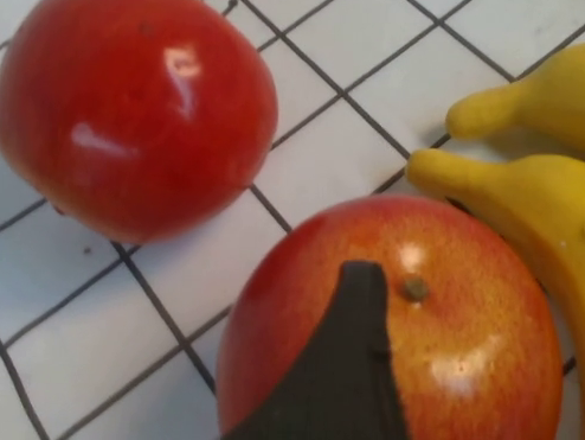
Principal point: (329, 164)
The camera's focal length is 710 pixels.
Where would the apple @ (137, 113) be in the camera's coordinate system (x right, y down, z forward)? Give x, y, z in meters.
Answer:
(-0.050, -0.014, 0.188)
